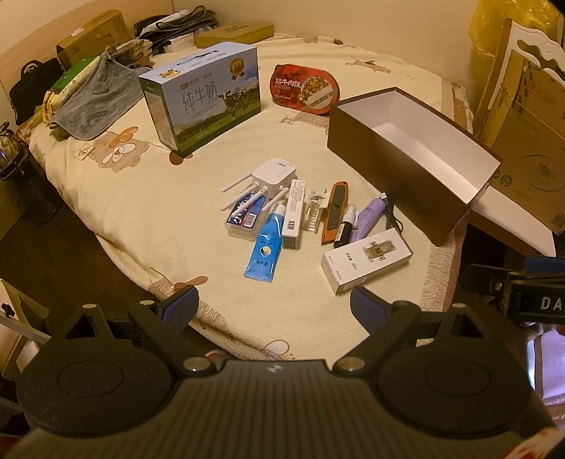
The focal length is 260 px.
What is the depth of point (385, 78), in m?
0.882
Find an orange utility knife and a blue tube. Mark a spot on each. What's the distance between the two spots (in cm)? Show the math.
Orange utility knife: pixel (340, 191), depth ≈ 49.6 cm
Blue tube: pixel (263, 258), depth ≈ 43.3 cm
Gap in the image plane ≈ 18.7 cm
Depth gap = 49.6 - 43.3 = 6.3 cm
Straight-line distance = sqrt(gap in the image plane^2 + depth gap^2) = sqrt(18.7^2 + 6.3^2) = 19.7 cm
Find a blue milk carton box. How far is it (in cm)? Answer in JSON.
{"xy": [204, 93], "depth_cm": 53.8}
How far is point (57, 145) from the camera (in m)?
0.727
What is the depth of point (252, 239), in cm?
45.8
